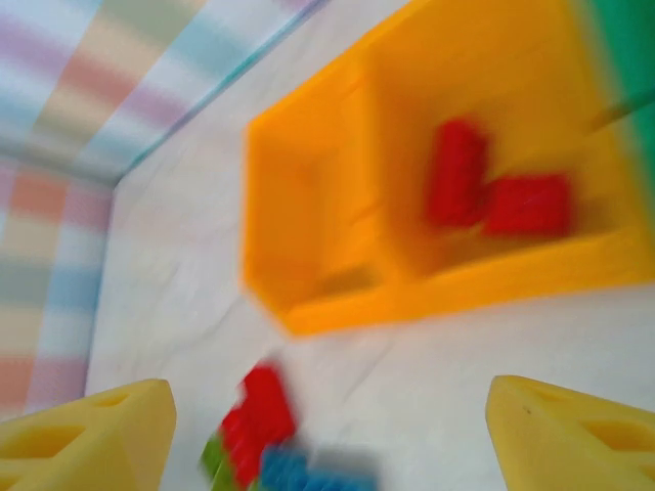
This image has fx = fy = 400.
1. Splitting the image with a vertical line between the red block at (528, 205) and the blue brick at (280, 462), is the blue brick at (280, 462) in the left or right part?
left
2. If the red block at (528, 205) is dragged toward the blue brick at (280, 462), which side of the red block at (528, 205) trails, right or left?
right
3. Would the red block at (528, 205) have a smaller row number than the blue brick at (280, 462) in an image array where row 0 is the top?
yes
